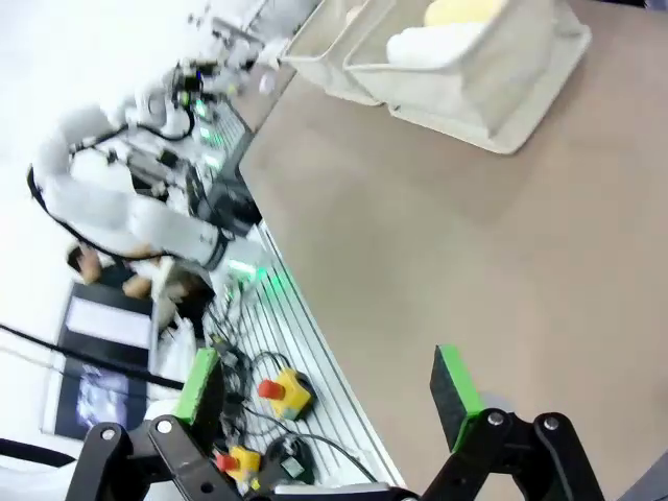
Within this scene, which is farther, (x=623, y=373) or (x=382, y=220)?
(x=382, y=220)

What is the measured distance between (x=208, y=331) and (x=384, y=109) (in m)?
0.905

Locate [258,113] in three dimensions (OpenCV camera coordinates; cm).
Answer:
(-40.6, -76.2, 187.1)

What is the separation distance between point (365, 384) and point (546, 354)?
214mm

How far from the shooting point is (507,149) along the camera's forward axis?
0.371 meters

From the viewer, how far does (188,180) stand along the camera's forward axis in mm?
2411

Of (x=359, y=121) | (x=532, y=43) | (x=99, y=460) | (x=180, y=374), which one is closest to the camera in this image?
(x=99, y=460)

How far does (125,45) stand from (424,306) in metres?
4.814

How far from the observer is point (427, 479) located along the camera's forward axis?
313mm

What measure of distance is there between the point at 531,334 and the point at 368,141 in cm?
42.8

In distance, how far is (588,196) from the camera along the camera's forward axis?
0.292 m

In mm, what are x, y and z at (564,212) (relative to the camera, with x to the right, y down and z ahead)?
(214, -43, 310)

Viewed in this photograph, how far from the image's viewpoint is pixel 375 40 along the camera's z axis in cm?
52.0

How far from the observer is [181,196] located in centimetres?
250.9

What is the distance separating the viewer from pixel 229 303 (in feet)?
3.508

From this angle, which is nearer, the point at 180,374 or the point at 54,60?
the point at 180,374

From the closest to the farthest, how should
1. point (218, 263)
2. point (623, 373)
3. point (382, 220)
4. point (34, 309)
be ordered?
point (623, 373), point (382, 220), point (218, 263), point (34, 309)

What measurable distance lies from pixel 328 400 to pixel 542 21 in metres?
0.673

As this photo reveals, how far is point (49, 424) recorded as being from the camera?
731 mm

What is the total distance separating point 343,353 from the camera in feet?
1.547

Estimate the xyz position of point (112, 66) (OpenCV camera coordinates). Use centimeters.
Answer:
(-268.2, -230.4, 358.6)

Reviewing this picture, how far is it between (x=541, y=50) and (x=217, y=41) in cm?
394.6

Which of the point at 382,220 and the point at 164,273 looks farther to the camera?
the point at 164,273
